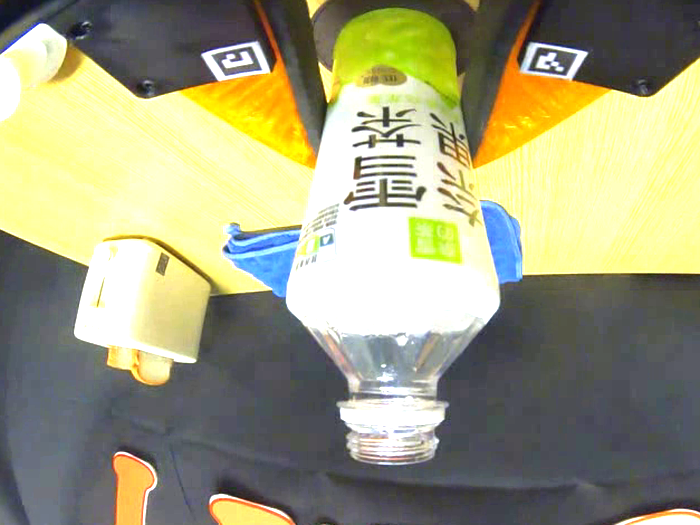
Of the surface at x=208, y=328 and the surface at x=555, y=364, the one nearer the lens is the surface at x=555, y=364.
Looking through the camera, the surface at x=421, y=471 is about 13.2 centimetres away.
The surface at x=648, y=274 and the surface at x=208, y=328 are 27.3 centimetres apart.
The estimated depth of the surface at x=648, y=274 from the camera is 13.6 centimetres.
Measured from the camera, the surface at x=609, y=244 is 12.1 centimetres away.
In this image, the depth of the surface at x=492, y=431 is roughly 13.0 centimetres.
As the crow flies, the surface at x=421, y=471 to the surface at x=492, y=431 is 3.9 centimetres.
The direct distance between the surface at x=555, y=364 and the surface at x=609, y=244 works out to 6.6 centimetres.
